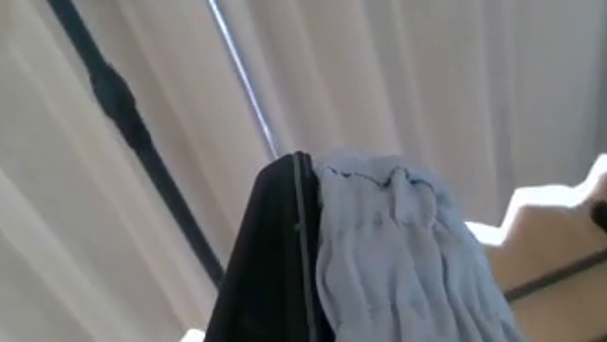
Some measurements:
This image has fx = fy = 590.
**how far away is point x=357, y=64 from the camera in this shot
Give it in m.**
Close to 0.950 metres.

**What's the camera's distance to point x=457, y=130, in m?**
Roughly 1.098 metres from the viewpoint.

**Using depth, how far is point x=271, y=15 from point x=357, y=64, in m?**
Around 0.169 metres, point to point.

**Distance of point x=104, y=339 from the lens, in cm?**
Around 118.5 centimetres.

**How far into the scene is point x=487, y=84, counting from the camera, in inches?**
About 41.4 inches from the camera.

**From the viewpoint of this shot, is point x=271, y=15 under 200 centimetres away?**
Yes

